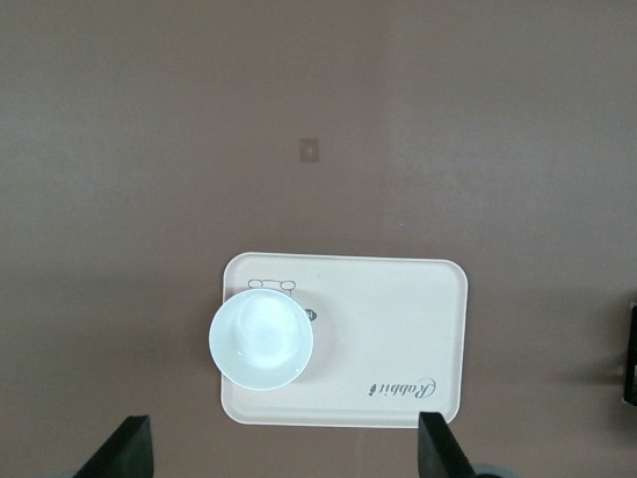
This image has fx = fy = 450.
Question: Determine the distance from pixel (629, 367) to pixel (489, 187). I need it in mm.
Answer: around 302 mm

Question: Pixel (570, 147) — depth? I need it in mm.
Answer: around 568 mm

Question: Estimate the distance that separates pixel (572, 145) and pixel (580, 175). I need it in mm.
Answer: around 40 mm

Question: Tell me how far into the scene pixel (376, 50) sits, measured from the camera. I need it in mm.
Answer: around 555 mm

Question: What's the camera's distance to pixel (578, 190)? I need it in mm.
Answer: around 571 mm

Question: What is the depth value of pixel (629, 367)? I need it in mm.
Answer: around 580 mm

